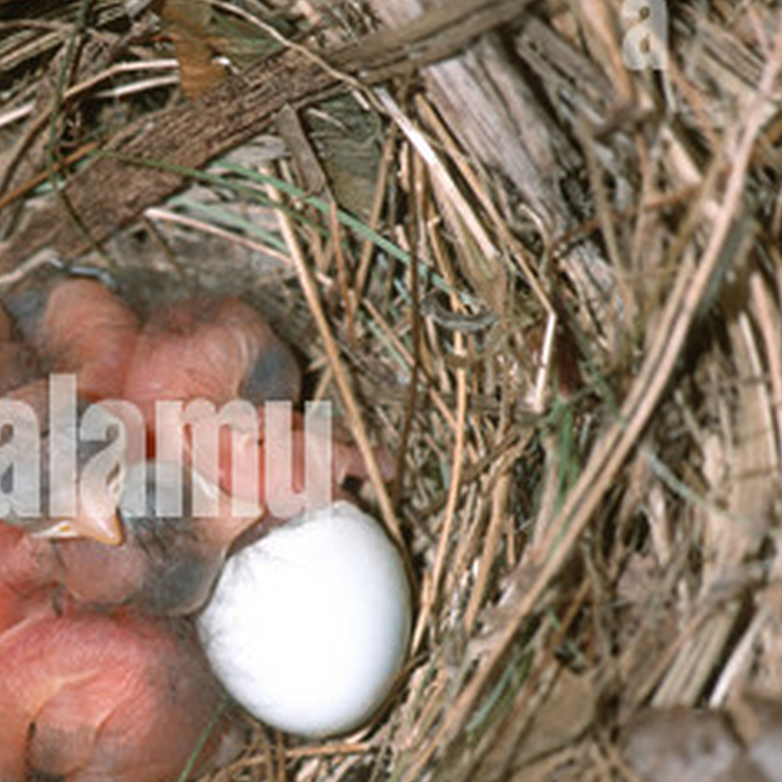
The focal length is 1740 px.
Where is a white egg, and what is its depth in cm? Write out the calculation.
Pixel: (313, 621)
Endpoints: (270, 724), (356, 508)
Span in pixels = sqrt((356 - 270)^2 + (724 - 508)^2) = 232 px
Real span ≈ 1.7 cm
Distance = focal length * real span / span in pixels = 1740 * 1.7 / 232 = 12.8 cm
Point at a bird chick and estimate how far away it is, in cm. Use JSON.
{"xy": [54, 730], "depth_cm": 13.3}
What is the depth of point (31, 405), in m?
0.13
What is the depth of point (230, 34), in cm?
13.1
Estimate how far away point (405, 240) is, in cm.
13.4
